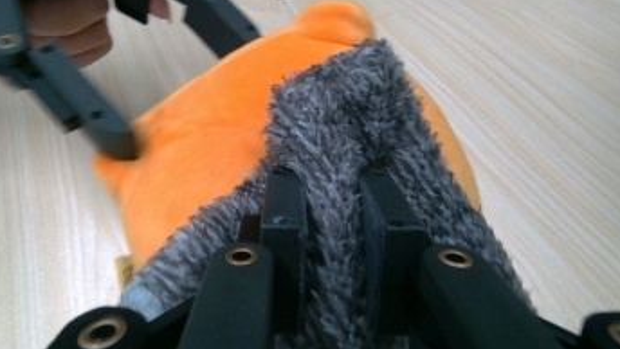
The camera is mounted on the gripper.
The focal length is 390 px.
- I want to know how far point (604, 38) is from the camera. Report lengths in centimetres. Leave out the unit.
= 31.6
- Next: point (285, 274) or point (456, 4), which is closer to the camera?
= point (285, 274)
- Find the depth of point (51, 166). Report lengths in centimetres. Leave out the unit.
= 24.1
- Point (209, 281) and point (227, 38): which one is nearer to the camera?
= point (209, 281)
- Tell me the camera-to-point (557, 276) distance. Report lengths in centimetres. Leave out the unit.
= 20.3
